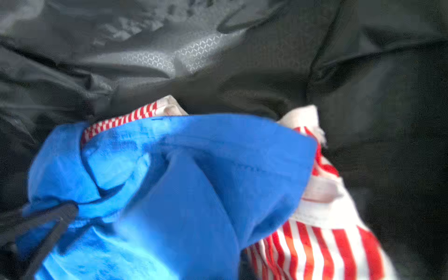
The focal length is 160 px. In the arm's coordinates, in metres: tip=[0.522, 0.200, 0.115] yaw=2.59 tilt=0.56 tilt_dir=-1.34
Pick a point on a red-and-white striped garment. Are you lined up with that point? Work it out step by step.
Red-and-white striped garment: pixel (308, 248)
Spot straight below the gripper: (225, 224)
Gap right in the picture ~ 0.051 m
Gap up in the picture ~ -0.003 m
Picture right, in the arm's axes = (cos(yaw), sin(yaw)) = (cos(2.59), sin(2.59)) = (-0.852, 0.524)
Picture up, in the arm's axes = (-sin(yaw), cos(yaw)) = (-0.524, -0.852)
Move = gap right * picture right + gap up * picture up = 0.051 * (-0.852, 0.524) + (-0.003) * (-0.524, -0.852) = (-0.042, 0.029) m
Target = tip + move = (0.522, 0.200) + (-0.042, 0.029) = (0.480, 0.229) m
Length of the move = sqrt((-0.042)**2 + 0.029**2) = 0.051 m
Lined up (within 0.02 m)? 0.051 >= 0.02, so no
